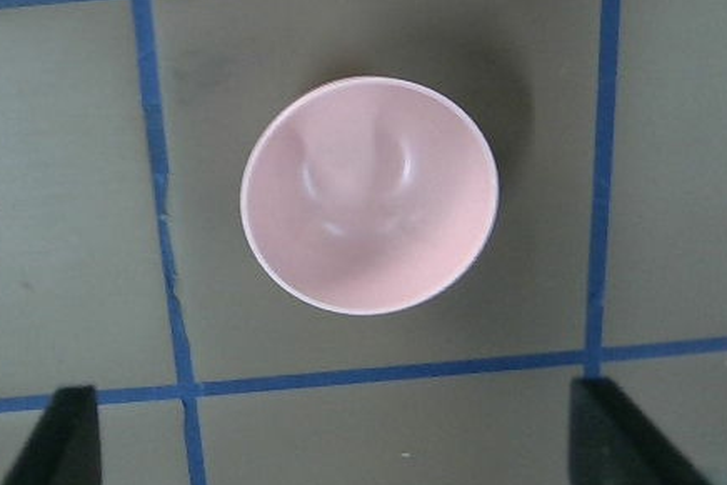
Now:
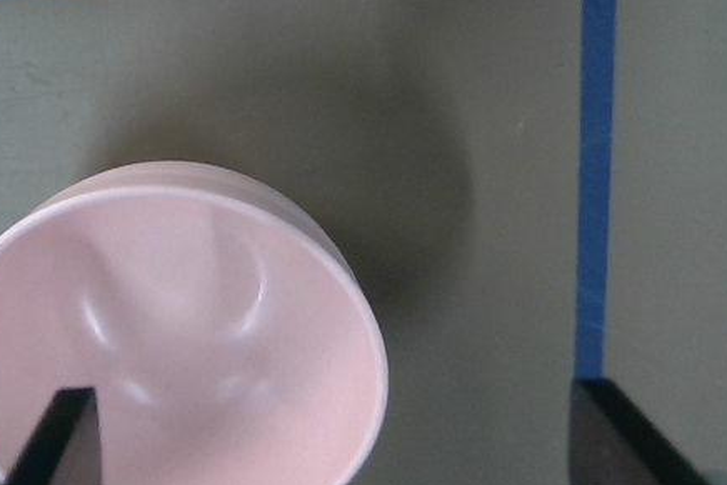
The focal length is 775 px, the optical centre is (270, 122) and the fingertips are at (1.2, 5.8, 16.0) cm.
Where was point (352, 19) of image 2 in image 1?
[467, 2]
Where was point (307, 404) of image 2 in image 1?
[431, 234]
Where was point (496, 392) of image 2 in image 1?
[540, 248]
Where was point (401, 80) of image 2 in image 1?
[492, 40]
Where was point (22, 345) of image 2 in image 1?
[270, 192]
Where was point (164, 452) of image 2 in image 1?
[349, 264]
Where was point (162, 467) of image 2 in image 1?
[349, 272]
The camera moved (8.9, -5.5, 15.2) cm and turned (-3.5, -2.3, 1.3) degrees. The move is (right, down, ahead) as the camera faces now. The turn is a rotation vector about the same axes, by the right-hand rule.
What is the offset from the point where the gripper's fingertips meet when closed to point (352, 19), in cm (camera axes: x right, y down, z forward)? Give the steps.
In image 1: (467, 2)
Lens distortion: small
Without the rotation = (467, 2) rotated by (3.5, 2.3, -1.3) degrees = (500, -54)
Disparity in x = 500 - 352 = 148 px
Pixels from centre = 500 - 270 = 230 px
Depth = (focal length * move right - pixels from centre * move ahead) / disparity = (775 * 8.9 - 230 * 15.2) / 148 = (6897.5 - 3496) / 148 = 3401.5 / 148 = 23.0 cm
Right of the camera = (x - centre x) * depth / focal length = (352 - 270) * 23.0 / 775 = 2.4 cm
Down from the camera = (y - centre y) * depth / focal length = (19 - 122) * 23.0 / 775 = -3.1 cm
Offset = (right, down, depth) - fingertips = (2.4, -3.1, 23.0) - (1.2, 5.8, 16.0) = (1.2, -8.9, 7.0) cm
Would closing now pinch that exact spot? no
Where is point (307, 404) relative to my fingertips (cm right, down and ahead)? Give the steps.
In image 1: (431, 234)
Lens distortion: small
Without the rotation = (431, 234) rotated by (3.5, 2.3, -1.3) degrees = (465, 183)
Disparity in y = 183 - 404 = -221 px
Pixels from centre = 183 - 122 = 61 px
Depth = (focal length * move down - pixels from centre * move ahead) / disparity = (775 * (-5.5) - 61 * 15.2) / (-221) = (-4262.5 - 927.2) / (-221) = -5189.7 / (-221) = 23.5 cm
Right of the camera = (x - centre x) * depth / focal length = (307 - 270) * 23.5 / 775 = 1.1 cm
Down from the camera = (y - centre y) * depth / focal length = (404 - 122) * 23.5 / 775 = 8.6 cm
Offset = (right, down, depth) - fingertips = (1.1, 8.6, 23.5) - (1.2, 5.8, 16.0) = (-0.1, 2.8, 7.5) cm
Would closing now pinch that exact spot? no
